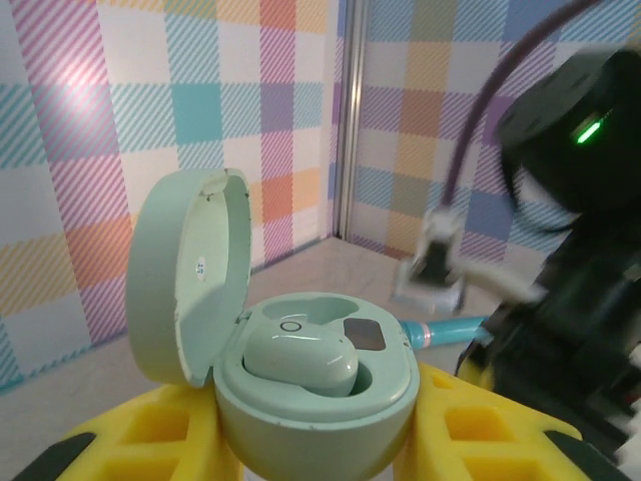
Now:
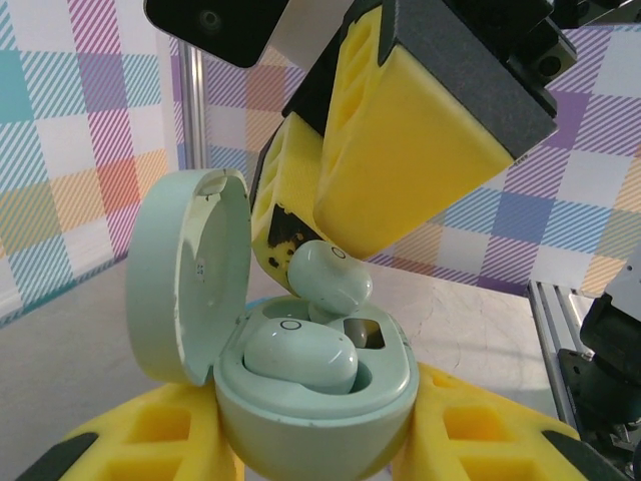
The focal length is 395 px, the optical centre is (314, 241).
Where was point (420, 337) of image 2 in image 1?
hidden
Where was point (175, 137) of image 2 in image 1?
[329, 157]
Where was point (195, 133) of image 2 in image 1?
[347, 154]
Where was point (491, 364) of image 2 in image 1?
out of view
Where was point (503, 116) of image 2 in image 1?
out of view
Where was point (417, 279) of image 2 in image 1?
hidden
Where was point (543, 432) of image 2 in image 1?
on the gripper
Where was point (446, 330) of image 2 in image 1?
hidden
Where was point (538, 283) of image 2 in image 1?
out of view
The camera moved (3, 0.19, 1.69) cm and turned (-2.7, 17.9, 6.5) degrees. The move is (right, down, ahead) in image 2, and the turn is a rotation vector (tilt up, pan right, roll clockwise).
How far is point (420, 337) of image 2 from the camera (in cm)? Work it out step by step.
Match in image 1: hidden, so can't triangulate
Estimated depth: about 57.3 cm
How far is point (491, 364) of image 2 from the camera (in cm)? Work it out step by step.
Match in image 1: out of view, so can't triangulate
Estimated depth: about 53.1 cm
